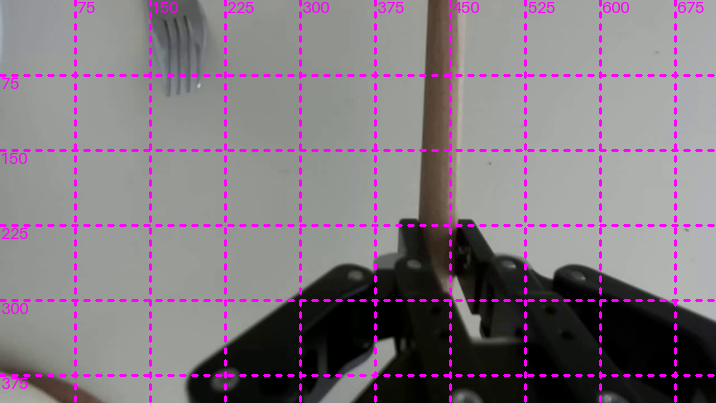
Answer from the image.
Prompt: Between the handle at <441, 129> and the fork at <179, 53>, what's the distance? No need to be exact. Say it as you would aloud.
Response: one hundred thirty-nine millimetres

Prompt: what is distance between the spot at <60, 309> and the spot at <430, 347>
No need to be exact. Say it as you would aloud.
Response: two hundred sixty-six millimetres

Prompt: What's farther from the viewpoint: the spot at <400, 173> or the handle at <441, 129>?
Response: the spot at <400, 173>

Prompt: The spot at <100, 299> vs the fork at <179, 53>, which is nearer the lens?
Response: the fork at <179, 53>

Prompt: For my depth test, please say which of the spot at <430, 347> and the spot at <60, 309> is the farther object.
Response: the spot at <60, 309>

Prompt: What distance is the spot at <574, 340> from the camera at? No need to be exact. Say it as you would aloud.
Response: eighty-seven millimetres

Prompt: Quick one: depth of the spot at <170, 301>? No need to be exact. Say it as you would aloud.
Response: two hundred forty-eight millimetres

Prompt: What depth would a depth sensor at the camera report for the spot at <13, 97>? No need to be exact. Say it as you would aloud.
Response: two hundred fifteen millimetres

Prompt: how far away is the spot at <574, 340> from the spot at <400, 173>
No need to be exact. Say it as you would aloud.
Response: one hundred thirty-seven millimetres

